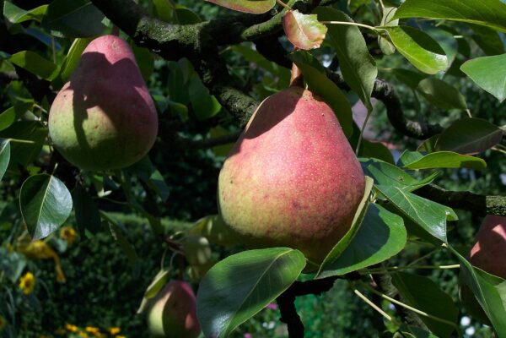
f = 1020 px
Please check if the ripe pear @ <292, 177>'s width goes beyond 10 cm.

No.

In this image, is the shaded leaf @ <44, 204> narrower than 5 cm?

Yes.

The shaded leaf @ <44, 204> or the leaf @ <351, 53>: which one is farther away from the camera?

shaded leaf

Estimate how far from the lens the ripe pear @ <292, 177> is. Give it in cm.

52.3

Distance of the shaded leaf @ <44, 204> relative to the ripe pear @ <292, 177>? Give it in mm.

280

